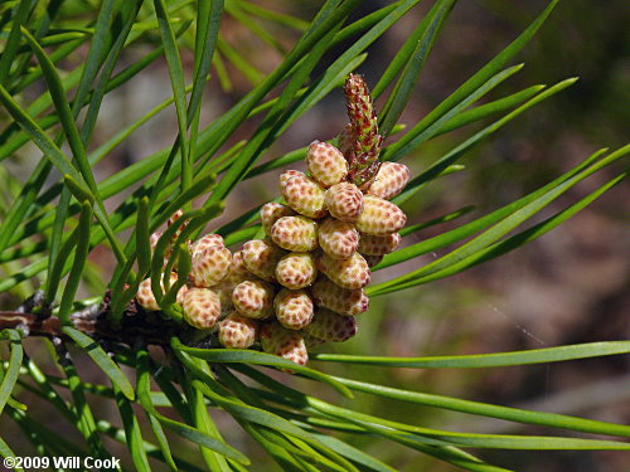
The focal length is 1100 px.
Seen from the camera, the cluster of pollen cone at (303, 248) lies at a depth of 14.6 cm.
